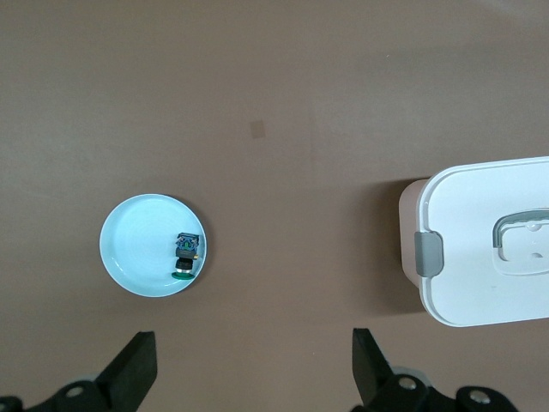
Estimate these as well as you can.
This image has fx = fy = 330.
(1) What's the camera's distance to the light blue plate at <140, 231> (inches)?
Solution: 23 in.
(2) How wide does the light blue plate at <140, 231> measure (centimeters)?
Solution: 18 cm.
